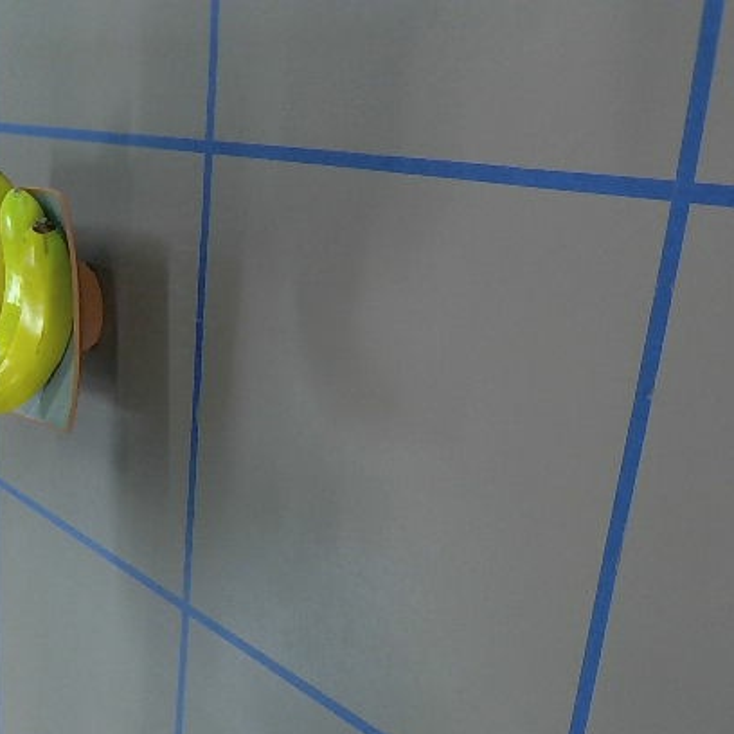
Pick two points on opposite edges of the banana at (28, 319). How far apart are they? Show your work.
True span ≈ 17.5 cm
Edge pixels: (16, 408), (43, 219)
Apparent span = √((43 - 16)² + (408 - 219)²) = 191 px
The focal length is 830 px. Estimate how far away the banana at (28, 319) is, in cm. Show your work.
Distance = focal length · true span / apparent span = 830 · 17.5 / 191 = 76.0 cm
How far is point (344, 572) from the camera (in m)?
0.612
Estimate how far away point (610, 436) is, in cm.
45.6
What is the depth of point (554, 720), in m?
0.505
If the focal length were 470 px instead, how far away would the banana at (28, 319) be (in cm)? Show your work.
Distance = focal length · true span / apparent span = 470 · 17.5 / 191 = 43.1 cm
